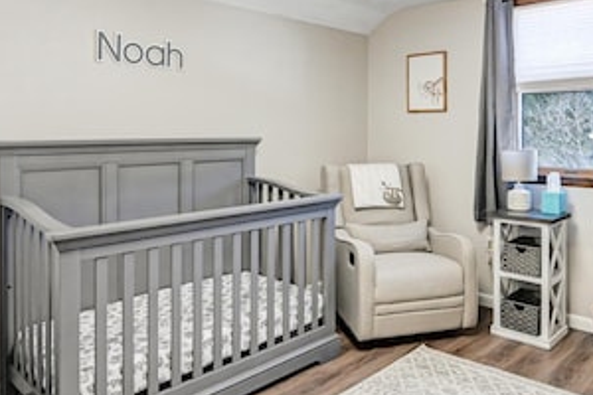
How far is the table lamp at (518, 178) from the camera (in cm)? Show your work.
Endpoints: (518, 148), (522, 212)
True span ≈ 39.5 cm
Span in pixels = √((522 - 518)² + (212 - 148)²) = 64 px
Focal length ≈ 510 px
Distance from the camera = focal length · true span / span in pixels = 510 · 39.5 / 64 = 314.8 cm
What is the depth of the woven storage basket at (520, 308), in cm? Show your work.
Endpoints: (522, 286), (521, 333)
True span ≈ 28.5 cm
Span in pixels = √((522 - 521)² + (333 - 286)²) = 47 px
Distance from the camera = focal length · true span / span in pixels = 510 · 28.5 / 47 = 309.3 cm
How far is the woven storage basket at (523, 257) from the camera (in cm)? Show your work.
Endpoints: (522, 236), (522, 275)
True span ≈ 23.6 cm
Span in pixels = 275 - 236 = 39 px
Distance from the camera = focal length · true span / span in pixels = 510 · 23.6 / 39 = 308.6 cm
